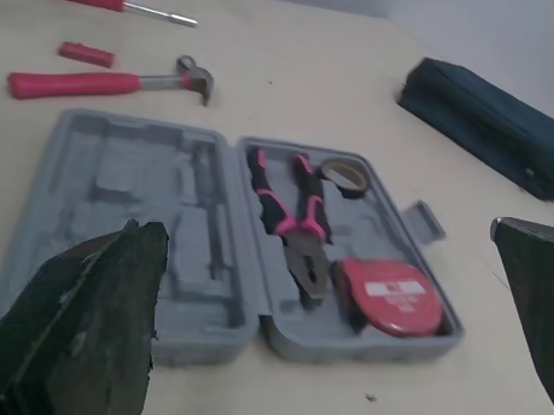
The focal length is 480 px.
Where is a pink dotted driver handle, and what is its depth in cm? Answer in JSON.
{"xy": [27, 86], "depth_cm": 35.5}
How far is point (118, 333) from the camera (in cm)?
7.3
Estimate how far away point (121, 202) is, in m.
0.284
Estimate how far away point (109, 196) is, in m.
0.284
